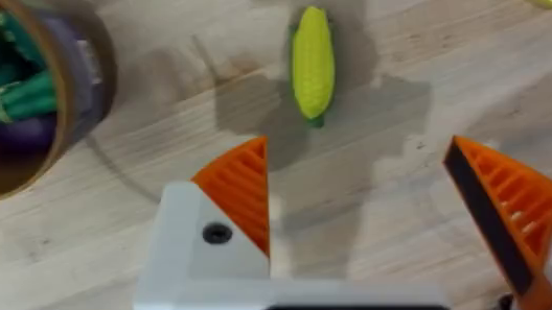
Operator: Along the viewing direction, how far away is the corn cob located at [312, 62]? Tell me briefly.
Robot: Roughly 300 mm from the viewpoint.
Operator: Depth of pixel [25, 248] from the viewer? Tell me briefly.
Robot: About 353 mm from the camera.
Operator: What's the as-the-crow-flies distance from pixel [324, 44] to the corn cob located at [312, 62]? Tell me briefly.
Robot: About 18 mm, straight-line.
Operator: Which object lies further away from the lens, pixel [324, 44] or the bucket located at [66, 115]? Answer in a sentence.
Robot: Pixel [324, 44] is farther.
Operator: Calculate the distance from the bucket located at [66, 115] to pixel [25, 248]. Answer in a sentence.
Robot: The distance is about 194 mm.
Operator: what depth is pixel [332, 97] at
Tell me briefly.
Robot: 334 mm, roughly.
